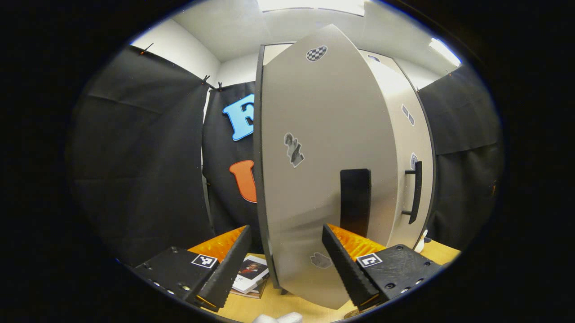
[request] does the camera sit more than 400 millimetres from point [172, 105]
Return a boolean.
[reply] true
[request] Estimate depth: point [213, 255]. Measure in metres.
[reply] 0.075 metres
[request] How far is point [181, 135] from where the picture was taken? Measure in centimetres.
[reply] 65.0 centimetres
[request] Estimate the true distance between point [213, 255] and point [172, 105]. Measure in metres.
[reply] 0.869 metres
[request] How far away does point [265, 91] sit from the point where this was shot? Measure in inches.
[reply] 11.8 inches
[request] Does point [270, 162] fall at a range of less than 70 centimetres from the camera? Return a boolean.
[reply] true
